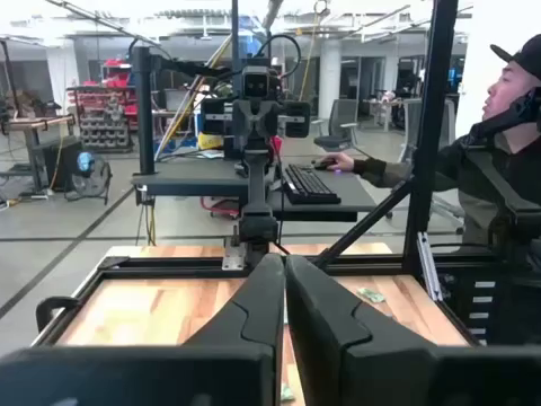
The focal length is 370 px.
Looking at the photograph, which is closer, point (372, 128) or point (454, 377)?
point (454, 377)

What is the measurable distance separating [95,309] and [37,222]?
276.5cm

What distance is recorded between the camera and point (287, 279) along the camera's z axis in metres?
0.091

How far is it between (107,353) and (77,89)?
4610 mm

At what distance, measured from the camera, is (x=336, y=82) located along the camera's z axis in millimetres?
3759

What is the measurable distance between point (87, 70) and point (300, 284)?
4.632 metres

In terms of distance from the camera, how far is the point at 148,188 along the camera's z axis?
1.025 metres

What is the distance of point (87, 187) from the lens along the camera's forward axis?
3711mm

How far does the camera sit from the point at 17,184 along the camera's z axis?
367.9 centimetres

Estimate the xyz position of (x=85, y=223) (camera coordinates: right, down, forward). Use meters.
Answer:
(-1.504, 0.169, 2.867)

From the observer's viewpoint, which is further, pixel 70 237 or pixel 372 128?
pixel 372 128

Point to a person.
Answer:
[519,148]

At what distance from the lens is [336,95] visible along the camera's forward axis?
3819 millimetres

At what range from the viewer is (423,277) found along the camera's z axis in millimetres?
715

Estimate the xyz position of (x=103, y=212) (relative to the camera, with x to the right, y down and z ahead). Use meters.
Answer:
(-1.453, 0.083, 3.080)

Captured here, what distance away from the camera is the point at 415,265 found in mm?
730

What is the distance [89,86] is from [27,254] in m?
2.262

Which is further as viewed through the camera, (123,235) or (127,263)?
(123,235)
